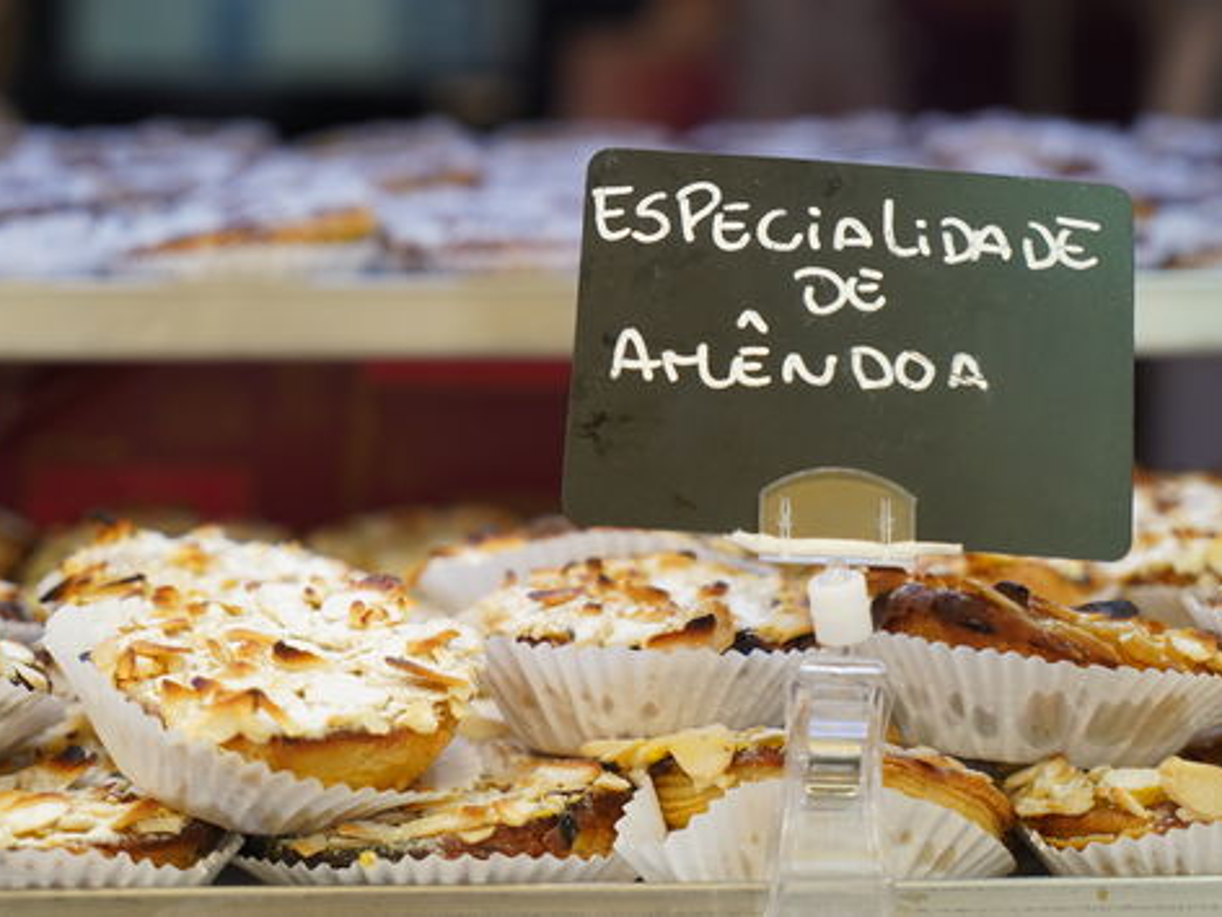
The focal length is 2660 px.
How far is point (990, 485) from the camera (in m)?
0.469
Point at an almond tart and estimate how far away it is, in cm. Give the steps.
Position in the image: (260, 679)
Edges: (47, 638), (456, 721)
Span in pixels = √((456 − 47)² + (721 − 638)²) = 417 px
Actual span ≈ 7.6 cm
Distance = focal length × actual span ÷ span in pixels = 2660 × 7.6 ÷ 417 = 48.5 cm
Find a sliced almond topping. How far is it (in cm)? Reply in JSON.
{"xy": [1212, 791], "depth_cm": 49.1}
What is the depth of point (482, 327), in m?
0.621
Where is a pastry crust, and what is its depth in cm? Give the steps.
Position in the image: (762, 757)
Edges: (586, 752), (1005, 799)
Span in pixels = √((1005 − 586)² + (799 − 752)²) = 422 px
Actual span ≈ 7.8 cm
Distance = focal length × actual span ÷ span in pixels = 2660 × 7.8 ÷ 422 = 49.2 cm
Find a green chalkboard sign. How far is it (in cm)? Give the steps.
Position in the image: (850, 353)
Edges: (576, 327), (1130, 379)
Span in pixels = √((1130 − 576)² + (379 − 327)²) = 556 px
Actual span ≈ 9.9 cm
Distance = focal length × actual span ÷ span in pixels = 2660 × 9.9 ÷ 556 = 47.4 cm
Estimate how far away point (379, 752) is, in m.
0.475
